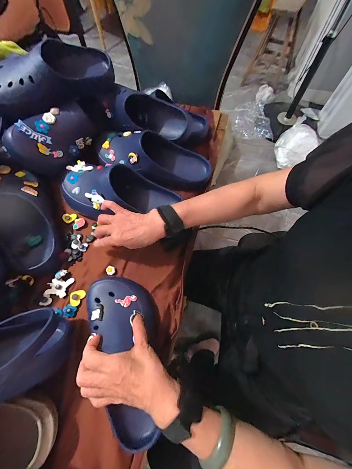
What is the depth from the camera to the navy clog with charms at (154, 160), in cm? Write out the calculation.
Edge pixels: (101, 137), (210, 177)
True size across the line of sight ≈ 28.0 cm
Apparent size = sqrt((210 - 101)^2 + (177 - 137)^2) = 116 px
Focal length ≈ 200 px
Depth = focal length * true size / apparent size = 200 * 28.0 / 116 = 48.3 cm
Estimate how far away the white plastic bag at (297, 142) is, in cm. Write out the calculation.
Edge pixels: (277, 167), (315, 131)
True size across the line of sight ≈ 32.9 cm
Apparent size = sqrt((315 - 277)^2 + (167 - 131)^2) = 52 px
Depth = focal length * true size / apparent size = 200 * 32.9 / 52 = 126.5 cm
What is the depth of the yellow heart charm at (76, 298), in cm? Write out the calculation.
Edge pixels: (76, 290), (76, 306)
True size across the line of sight ≈ 3.3 cm
Apparent size = 306 - 290 = 16 px
Depth = focal length * true size / apparent size = 200 * 3.3 / 16 = 41.2 cm
